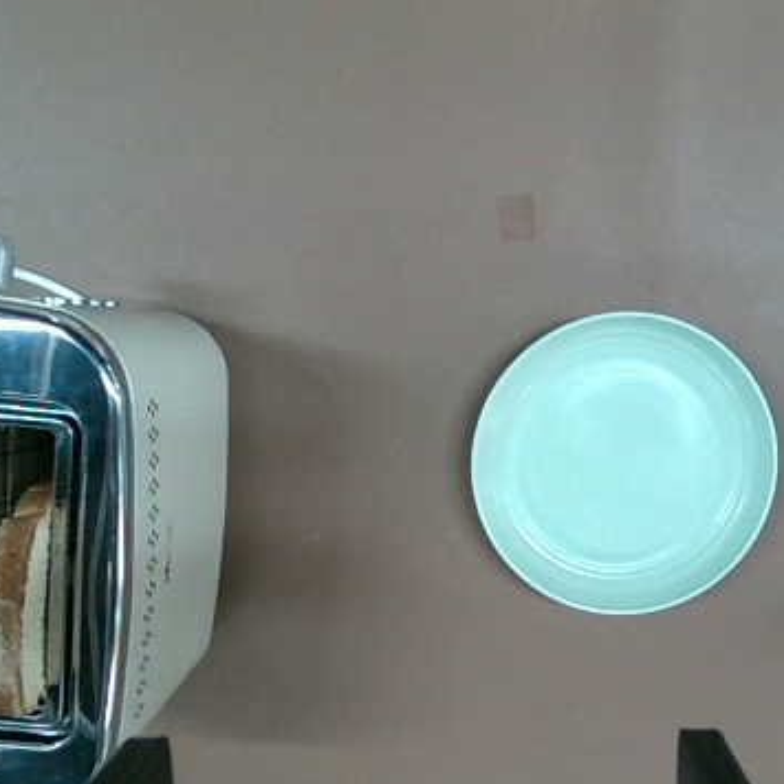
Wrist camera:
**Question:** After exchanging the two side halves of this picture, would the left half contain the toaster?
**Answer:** No.

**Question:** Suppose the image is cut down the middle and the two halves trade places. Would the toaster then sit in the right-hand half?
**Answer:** Yes.

